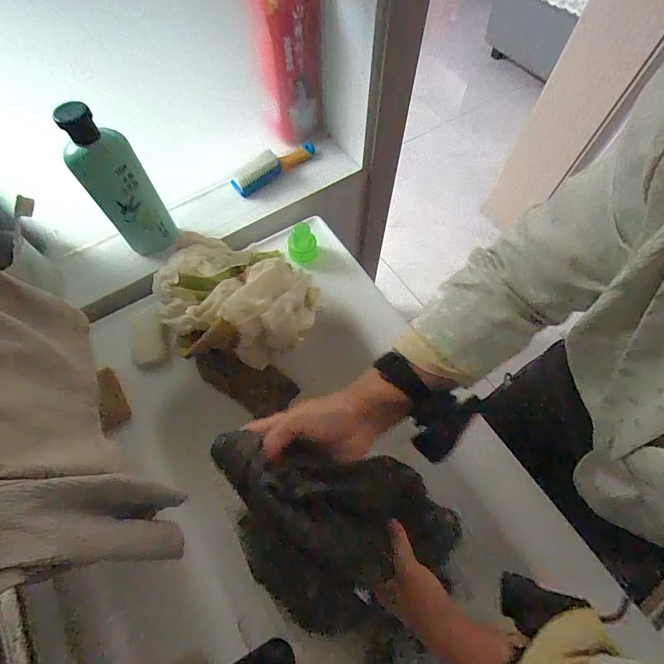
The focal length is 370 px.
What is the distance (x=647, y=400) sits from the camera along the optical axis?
0.25 meters

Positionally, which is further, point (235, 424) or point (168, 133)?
point (168, 133)

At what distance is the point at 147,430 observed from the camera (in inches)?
19.33

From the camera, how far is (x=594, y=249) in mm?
243

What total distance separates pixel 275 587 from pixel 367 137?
68.0cm

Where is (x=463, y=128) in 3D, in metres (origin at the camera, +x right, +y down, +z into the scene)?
(0.620, -0.959, 1.740)

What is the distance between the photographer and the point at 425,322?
0.35 metres

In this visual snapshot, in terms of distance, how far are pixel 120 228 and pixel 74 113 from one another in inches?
5.97

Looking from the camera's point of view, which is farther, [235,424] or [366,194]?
[366,194]

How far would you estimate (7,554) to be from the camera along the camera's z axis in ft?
0.63

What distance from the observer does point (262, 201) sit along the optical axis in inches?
23.55

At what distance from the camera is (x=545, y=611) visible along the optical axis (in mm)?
316

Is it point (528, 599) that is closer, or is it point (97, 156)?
point (528, 599)

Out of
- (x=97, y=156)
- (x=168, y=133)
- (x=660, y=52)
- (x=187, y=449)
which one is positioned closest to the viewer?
(x=97, y=156)

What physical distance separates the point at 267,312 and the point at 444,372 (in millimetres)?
218

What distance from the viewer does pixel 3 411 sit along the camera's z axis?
24.3cm

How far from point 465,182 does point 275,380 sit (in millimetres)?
1545

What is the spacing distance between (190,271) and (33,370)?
20.9 centimetres

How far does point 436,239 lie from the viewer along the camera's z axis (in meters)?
1.67

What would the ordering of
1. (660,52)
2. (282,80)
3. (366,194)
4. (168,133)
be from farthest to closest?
(660,52) > (366,194) > (168,133) > (282,80)

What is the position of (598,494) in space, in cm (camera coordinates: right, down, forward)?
(32.3, 19.7, 44.8)

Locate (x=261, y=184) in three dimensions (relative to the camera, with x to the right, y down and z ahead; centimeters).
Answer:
(-11.4, -24.0, 60.2)

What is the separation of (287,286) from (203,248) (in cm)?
13.4
